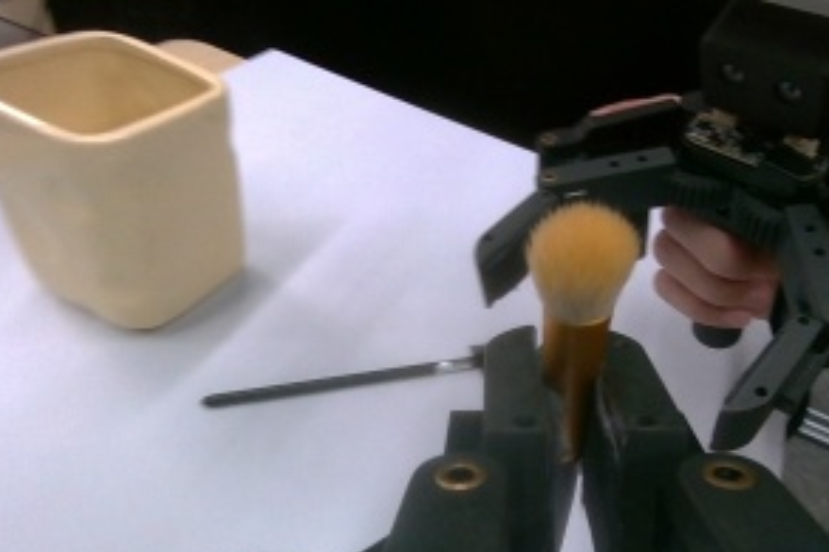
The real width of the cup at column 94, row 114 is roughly 10.5 cm.
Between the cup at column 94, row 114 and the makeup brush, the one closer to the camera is the makeup brush.
